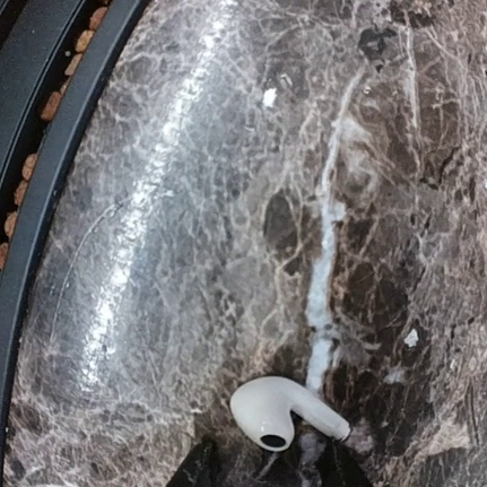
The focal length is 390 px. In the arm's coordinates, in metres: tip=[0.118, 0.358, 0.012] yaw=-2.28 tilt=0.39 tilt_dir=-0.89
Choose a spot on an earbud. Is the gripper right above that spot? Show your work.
Earbud: at (263, 402)
Spot straight below the gripper: (268, 457)
Offset right in the picture ≈ -0.001 m
Offset up in the picture ≈ 0.021 m
Picture right, in the arm's axes = (cos(yaw), sin(yaw)) = (cos(-2.28), sin(-2.28)) = (-0.651, -0.759)
Picture up, in the arm's axes = (-sin(yaw), cos(yaw)) = (0.759, -0.651)
Move = offset right · picture right + offset up · picture up = -0.001 · (-0.651, -0.759) + 0.021 · (0.759, -0.651) = (0.017, -0.013) m
New position = tip + move = (0.118, 0.358) + (0.017, -0.013) = (0.135, 0.345) m
Distance to move = √(0.017² + (-0.013)²) = 0.021 m
Lined up (within 0.02 m)? 0.021 ≥ 0.02, so no
